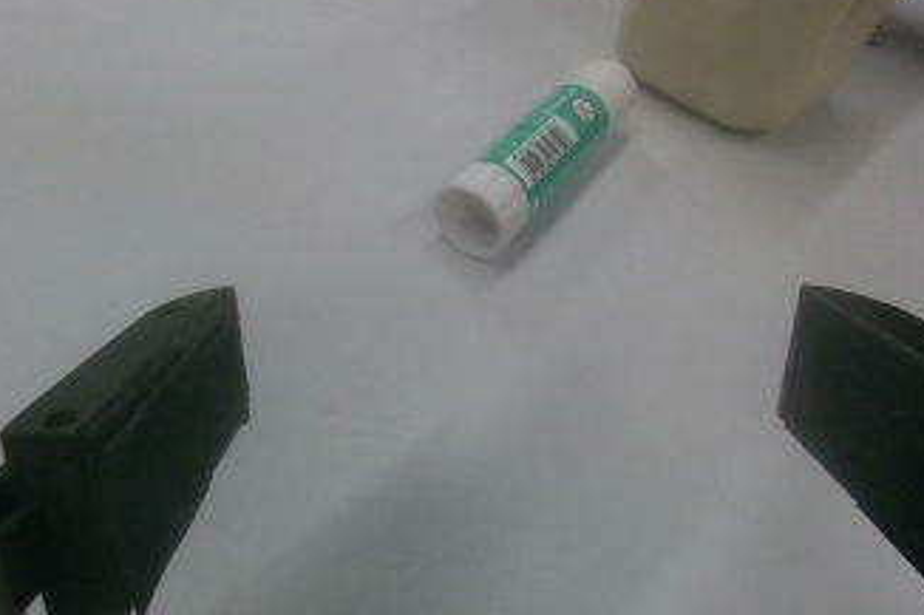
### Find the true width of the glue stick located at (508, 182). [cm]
2.4 centimeters

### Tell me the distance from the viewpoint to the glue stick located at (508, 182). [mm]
175 millimeters

